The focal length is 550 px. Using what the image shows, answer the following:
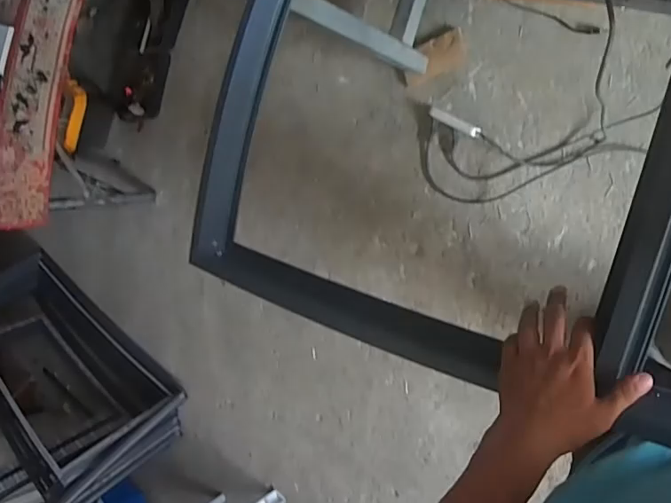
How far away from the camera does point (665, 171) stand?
15.22 inches

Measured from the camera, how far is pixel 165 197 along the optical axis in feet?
6.77

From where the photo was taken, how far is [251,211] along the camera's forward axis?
1.81 metres

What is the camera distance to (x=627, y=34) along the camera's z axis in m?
1.09

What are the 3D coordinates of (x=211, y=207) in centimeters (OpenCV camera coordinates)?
(-16.8, -5.4, 71.3)

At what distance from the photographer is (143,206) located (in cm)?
213.8

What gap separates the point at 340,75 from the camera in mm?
1584

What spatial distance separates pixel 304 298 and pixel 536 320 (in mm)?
276

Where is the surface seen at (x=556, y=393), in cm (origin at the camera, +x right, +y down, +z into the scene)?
(17.0, 11.5, 39.8)

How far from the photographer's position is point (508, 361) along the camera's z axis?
450 millimetres

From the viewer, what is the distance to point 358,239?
157.9cm

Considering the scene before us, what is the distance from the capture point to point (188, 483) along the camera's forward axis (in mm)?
2315

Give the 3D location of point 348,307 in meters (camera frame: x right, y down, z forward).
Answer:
(0.014, 0.060, 0.605)
